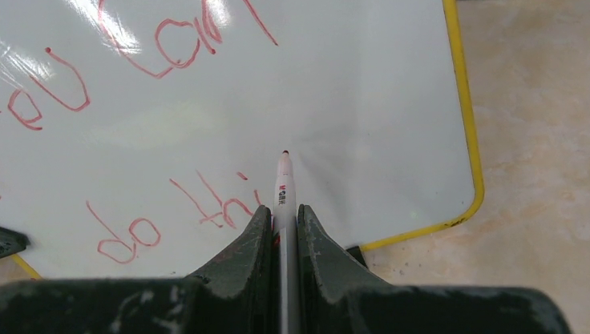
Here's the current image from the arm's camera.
delta depth the spot at (39, 249) vs the spot at (264, 325)? Give it in mm. -> 187 millimetres
What is the Euclidean distance between the spot at (54, 146) and the spot at (264, 325)? Give it in mm. -> 210 millimetres
The spot at (39, 249) is how far from the spot at (320, 18)? Give it in mm. -> 275 millimetres
Along the viewing direction, how far away is the spot at (563, 243)? Give it in mm. -> 250 millimetres
Would you say the spot at (320, 18) or the spot at (18, 104) is farther from the camera? -> The spot at (18, 104)
From where this photo was taken, how far away is the spot at (54, 146)? Give it in mm. -> 224 millimetres
